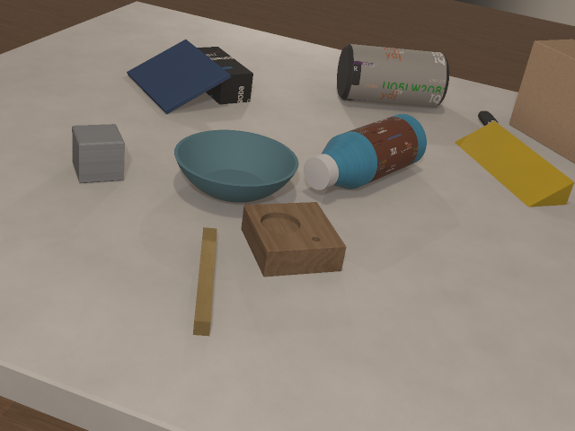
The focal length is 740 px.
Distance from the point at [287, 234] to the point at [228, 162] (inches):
6 inches
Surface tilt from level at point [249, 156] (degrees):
48 degrees
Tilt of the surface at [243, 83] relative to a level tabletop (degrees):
90 degrees
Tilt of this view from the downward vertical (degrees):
60 degrees
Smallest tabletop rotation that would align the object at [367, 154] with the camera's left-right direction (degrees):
47 degrees
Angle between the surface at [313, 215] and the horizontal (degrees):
0 degrees
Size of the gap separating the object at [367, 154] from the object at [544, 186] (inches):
3 inches
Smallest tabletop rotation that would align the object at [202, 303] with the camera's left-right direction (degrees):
87 degrees
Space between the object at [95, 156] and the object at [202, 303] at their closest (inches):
4 inches
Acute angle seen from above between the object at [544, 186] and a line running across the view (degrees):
71 degrees
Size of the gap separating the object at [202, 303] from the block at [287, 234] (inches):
1 inch
